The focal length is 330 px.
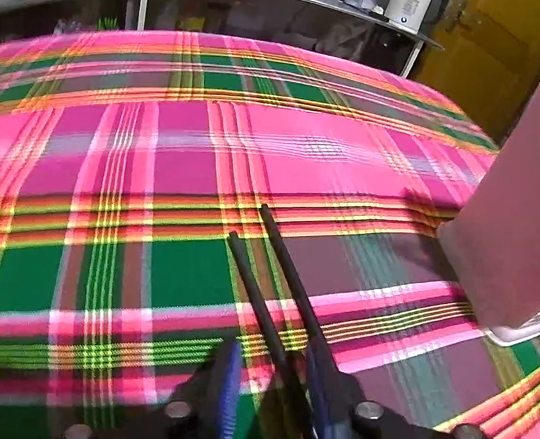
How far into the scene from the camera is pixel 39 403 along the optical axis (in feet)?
0.285

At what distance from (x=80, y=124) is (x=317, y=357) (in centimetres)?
21.2

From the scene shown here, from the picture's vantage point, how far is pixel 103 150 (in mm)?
185

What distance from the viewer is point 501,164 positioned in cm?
16.4

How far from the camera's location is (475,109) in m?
1.482

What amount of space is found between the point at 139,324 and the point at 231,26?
1.406 m

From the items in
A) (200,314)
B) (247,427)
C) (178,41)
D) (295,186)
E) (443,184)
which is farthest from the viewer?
(178,41)

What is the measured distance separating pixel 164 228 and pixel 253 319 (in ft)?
0.205

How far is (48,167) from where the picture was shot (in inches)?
6.52

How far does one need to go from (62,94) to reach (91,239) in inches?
6.67

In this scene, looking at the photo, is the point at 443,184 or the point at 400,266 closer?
the point at 400,266

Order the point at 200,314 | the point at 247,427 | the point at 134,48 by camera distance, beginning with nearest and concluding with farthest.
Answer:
the point at 247,427 → the point at 200,314 → the point at 134,48

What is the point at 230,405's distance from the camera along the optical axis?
83mm

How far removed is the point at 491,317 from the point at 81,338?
216 millimetres

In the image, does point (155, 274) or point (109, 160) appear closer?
point (155, 274)

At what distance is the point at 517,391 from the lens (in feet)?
0.442

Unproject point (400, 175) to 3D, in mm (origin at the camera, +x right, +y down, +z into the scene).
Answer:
(103, -37, 248)

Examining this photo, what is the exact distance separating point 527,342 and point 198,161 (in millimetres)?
249

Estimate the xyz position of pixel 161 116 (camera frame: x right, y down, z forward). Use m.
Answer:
(-0.078, -0.076, 0.224)

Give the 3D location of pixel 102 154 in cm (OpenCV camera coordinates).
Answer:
(-10.2, -4.2, 18.3)

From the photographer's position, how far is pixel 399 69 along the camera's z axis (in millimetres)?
1229

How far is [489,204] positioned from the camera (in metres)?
0.174

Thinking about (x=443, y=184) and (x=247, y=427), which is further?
(x=443, y=184)
